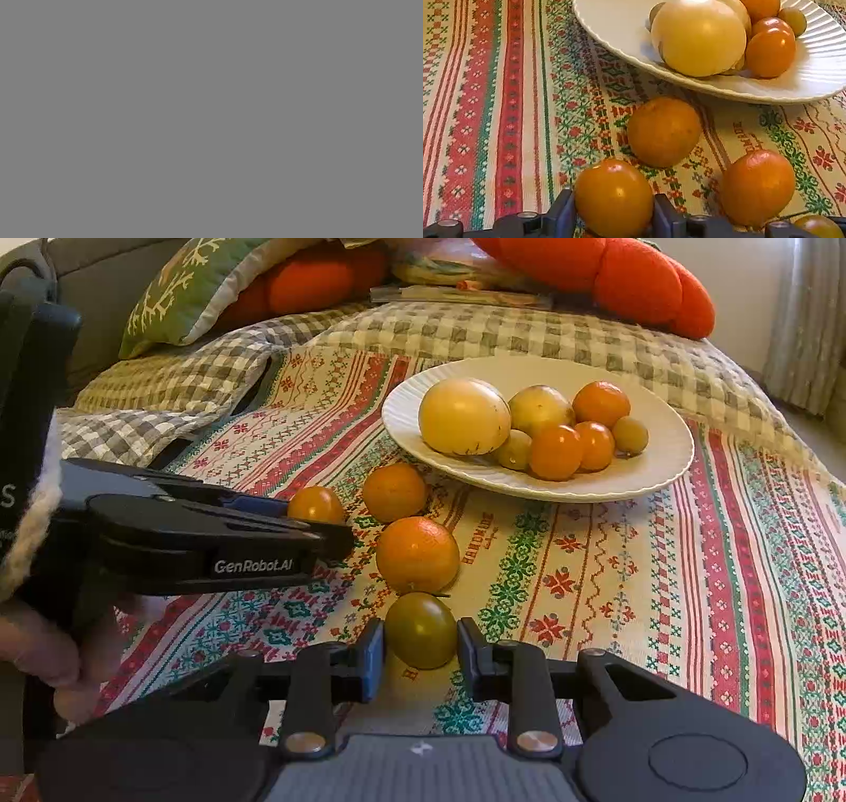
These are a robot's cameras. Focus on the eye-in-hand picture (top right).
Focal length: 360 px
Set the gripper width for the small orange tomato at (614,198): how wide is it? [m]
The small orange tomato at (614,198) has a width of 0.031 metres.
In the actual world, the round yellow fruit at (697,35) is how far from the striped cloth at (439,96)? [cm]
The distance from the round yellow fruit at (697,35) to the striped cloth at (439,96) is 17.1 centimetres.
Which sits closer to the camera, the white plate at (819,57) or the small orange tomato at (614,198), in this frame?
From the camera's viewpoint, the closer of the white plate at (819,57) and the small orange tomato at (614,198) is the small orange tomato.
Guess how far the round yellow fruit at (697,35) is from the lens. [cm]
The round yellow fruit at (697,35) is at a depth of 18.7 centimetres.
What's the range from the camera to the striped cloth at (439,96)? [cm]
In this image, the depth of the striped cloth at (439,96) is roughly 22.7 centimetres.
